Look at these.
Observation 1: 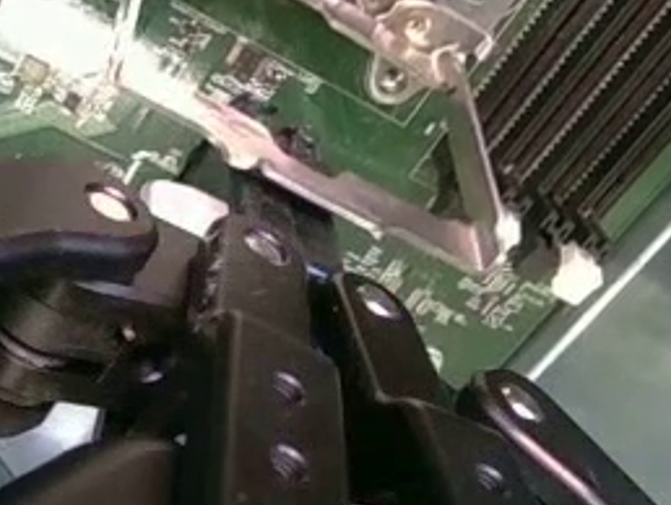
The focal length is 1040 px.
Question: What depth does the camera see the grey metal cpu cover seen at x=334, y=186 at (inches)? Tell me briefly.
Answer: Approximately 6.2 in.

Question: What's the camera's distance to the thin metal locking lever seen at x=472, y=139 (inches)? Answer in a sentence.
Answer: I'd estimate 7.9 in.

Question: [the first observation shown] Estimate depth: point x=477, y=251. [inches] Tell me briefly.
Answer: About 7.6 in.

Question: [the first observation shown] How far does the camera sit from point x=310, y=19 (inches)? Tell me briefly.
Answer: About 7.6 in.

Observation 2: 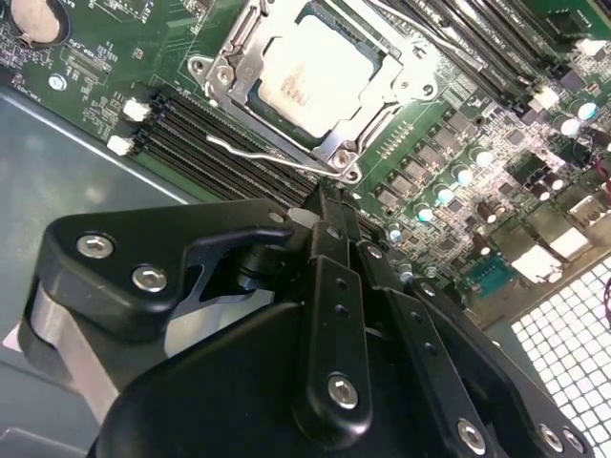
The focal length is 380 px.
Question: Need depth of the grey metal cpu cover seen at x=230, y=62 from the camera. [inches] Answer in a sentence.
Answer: I'd estimate 6.7 in.

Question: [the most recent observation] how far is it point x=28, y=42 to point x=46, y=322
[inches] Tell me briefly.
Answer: Roughly 6.2 in in a straight line.

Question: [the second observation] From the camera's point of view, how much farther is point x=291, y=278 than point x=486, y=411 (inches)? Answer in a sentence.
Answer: It's 1.0 in farther away.

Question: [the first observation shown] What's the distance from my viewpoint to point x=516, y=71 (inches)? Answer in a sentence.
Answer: The camera is 7.9 in from point x=516, y=71.

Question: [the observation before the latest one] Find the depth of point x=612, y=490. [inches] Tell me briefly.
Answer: 4.5 in from the camera.

